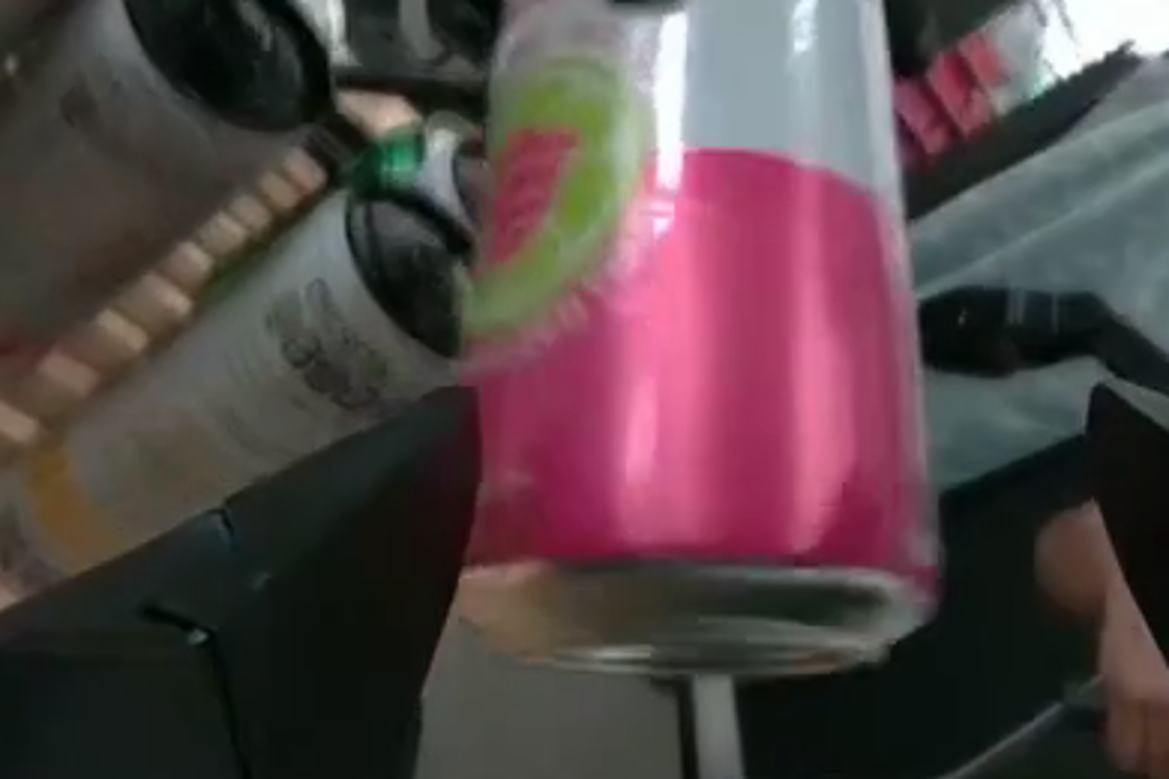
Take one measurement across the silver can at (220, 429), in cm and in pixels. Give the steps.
True span ≈ 15.1 cm
Opposite edges: (31, 586), (451, 238)
Apparent span = sqrt((451 - 31)^2 + (586 - 238)^2) = 545 px
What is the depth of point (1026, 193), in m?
2.37
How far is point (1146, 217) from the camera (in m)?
2.17
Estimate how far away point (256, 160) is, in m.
0.23
